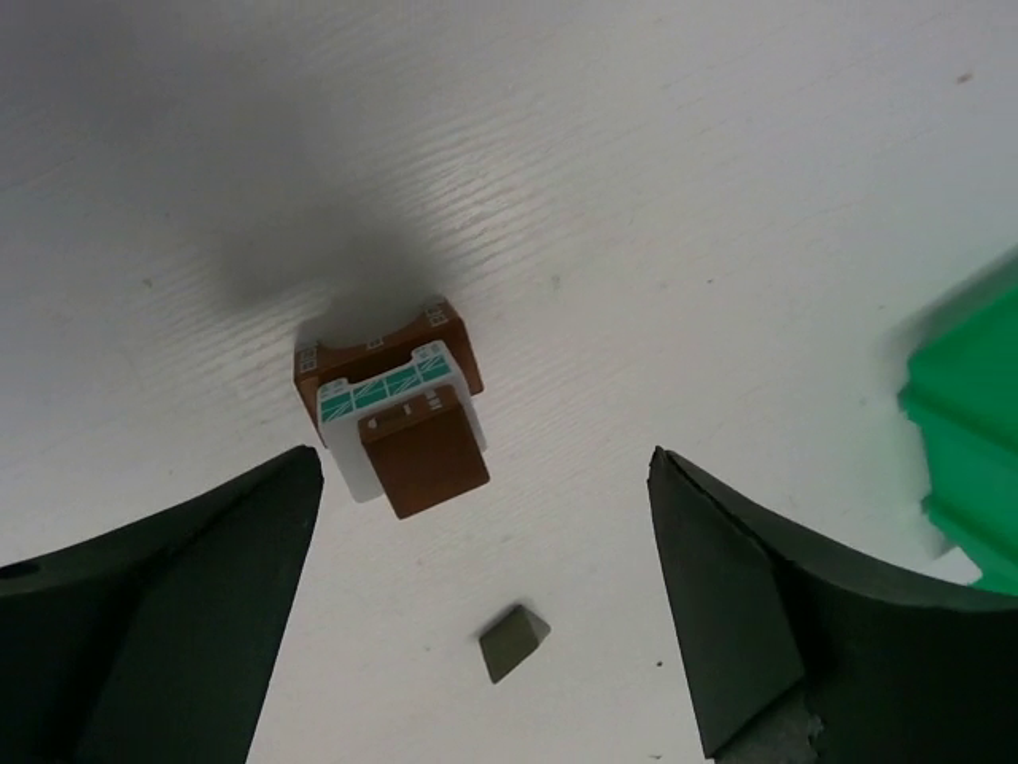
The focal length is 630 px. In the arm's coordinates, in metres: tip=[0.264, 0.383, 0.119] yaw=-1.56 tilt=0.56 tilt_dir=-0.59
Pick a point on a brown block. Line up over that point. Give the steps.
Brown block: at (419, 441)
Where the gripper would land: (450, 405)
Offset right in the picture: about -0.010 m
Offset up in the picture: about -0.009 m
Picture right, in the arm's axes = (cos(yaw), sin(yaw)) = (cos(-1.56), sin(-1.56)) = (0.011, -1.000)
Picture up, in the arm's axes = (-sin(yaw), cos(yaw)) = (1.000, 0.011)
Move = offset right * picture right + offset up * picture up = -0.010 * (0.011, -1.000) + (-0.009) * (1.000, 0.011) = (-0.009, 0.010) m
Target = tip + move = (0.264, 0.383) + (-0.009, 0.010) = (0.255, 0.393) m
Length of the move = sqrt((-0.009)^2 + 0.010^2) = 0.013 m
Lined up before moving (within 0.02 m)? 0.013 < 0.02, so yes
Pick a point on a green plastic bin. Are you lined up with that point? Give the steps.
Green plastic bin: at (959, 397)
Where the gripper would land: (450, 405)
Offset right in the picture: about 0.259 m
Offset up in the picture: about -0.049 m
Picture right, in the arm's axes = (cos(yaw), sin(yaw)) = (cos(-1.56), sin(-1.56)) = (0.011, -1.000)
Picture up, in the arm's axes = (-sin(yaw), cos(yaw)) = (1.000, 0.011)
Move = offset right * picture right + offset up * picture up = 0.259 * (0.011, -1.000) + (-0.049) * (1.000, 0.011) = (-0.046, -0.260) m
Target = tip + move = (0.264, 0.383) + (-0.046, -0.260) = (0.218, 0.123) m
Length of the move = sqrt((-0.046)^2 + (-0.260)^2) = 0.264 m
Lined up (within 0.02 m)? 0.264 >= 0.02, so no
